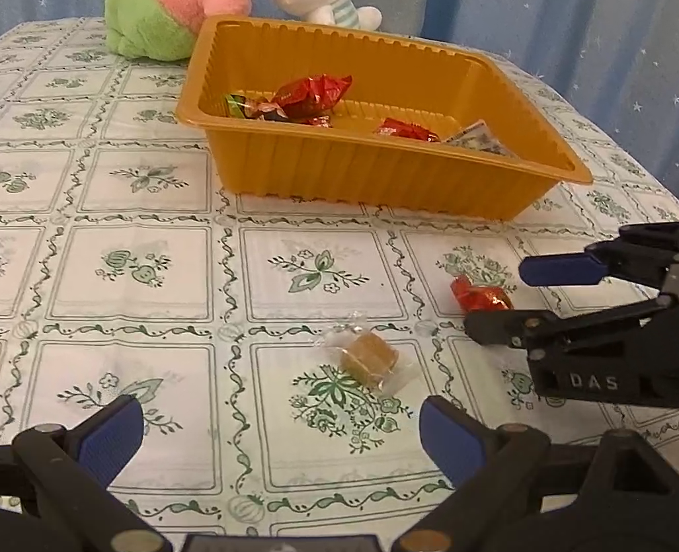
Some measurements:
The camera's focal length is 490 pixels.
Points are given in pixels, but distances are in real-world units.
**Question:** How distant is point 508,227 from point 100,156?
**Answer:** Estimated: 29.6 cm.

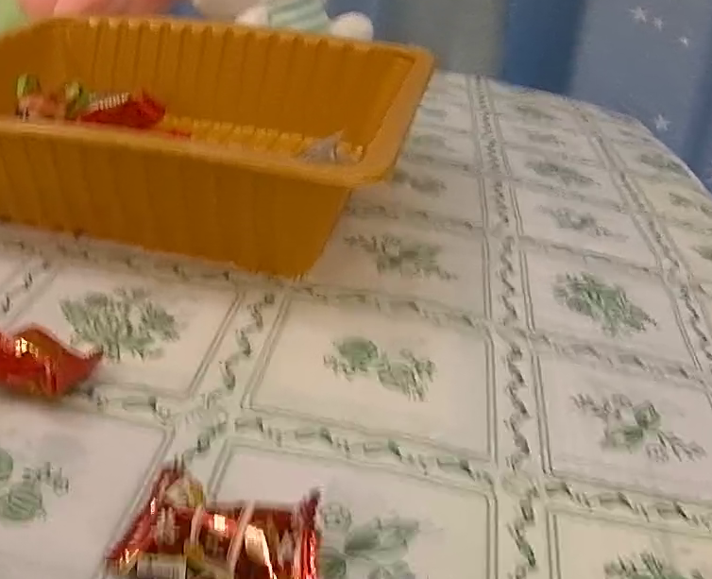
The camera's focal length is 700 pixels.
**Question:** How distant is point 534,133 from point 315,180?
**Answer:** Estimated: 35.8 cm.

